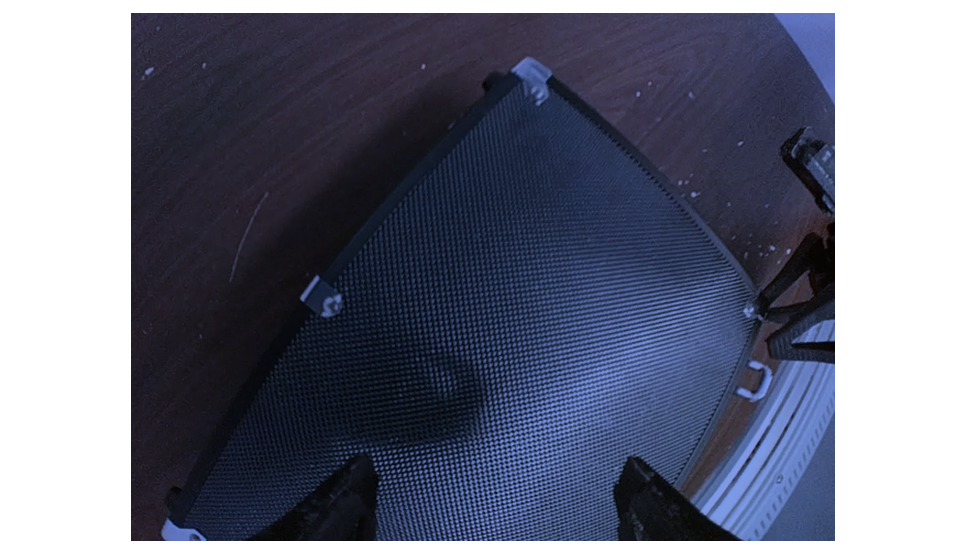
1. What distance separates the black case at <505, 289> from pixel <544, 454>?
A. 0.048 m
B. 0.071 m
B
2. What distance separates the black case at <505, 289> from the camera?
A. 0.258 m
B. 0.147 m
B
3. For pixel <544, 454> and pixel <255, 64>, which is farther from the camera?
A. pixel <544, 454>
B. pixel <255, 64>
B
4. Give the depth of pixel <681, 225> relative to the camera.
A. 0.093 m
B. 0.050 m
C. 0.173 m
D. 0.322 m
C
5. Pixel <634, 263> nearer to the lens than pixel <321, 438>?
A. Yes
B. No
B
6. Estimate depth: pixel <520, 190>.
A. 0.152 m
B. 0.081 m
A
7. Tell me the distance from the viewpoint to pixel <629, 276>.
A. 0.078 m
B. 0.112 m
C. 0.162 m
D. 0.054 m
C
